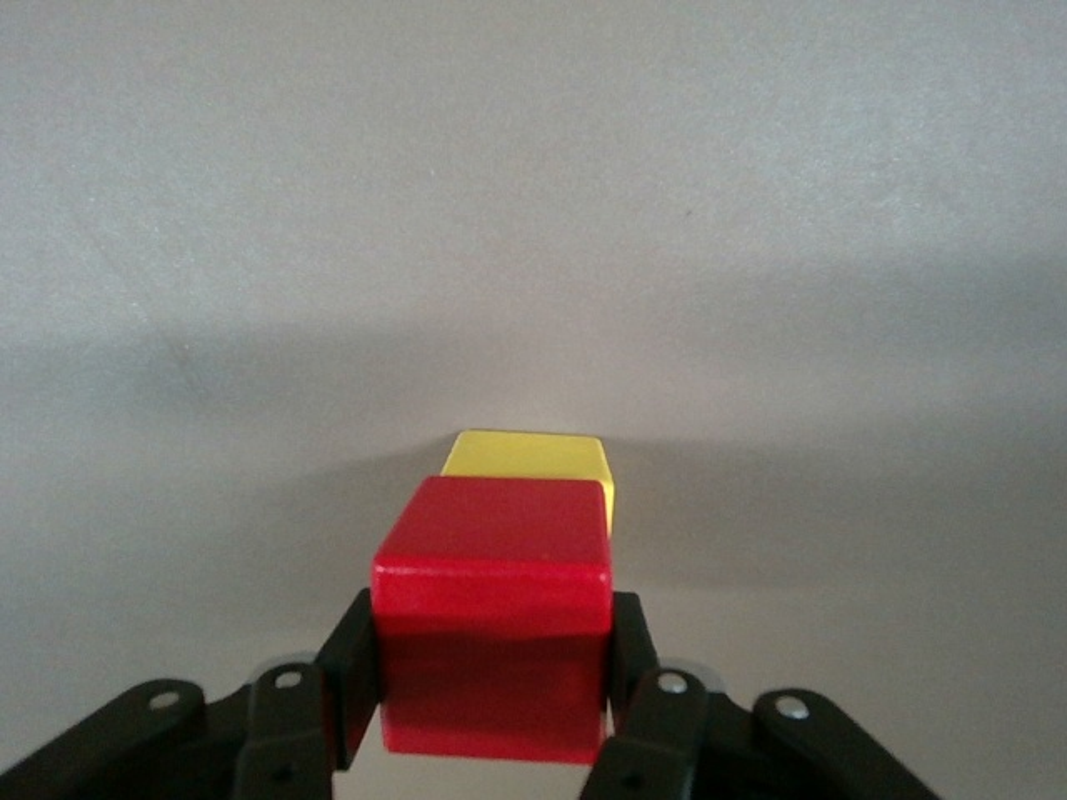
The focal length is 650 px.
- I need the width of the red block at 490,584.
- 0.050 meters.
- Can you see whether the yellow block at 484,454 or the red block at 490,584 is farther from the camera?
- The yellow block.
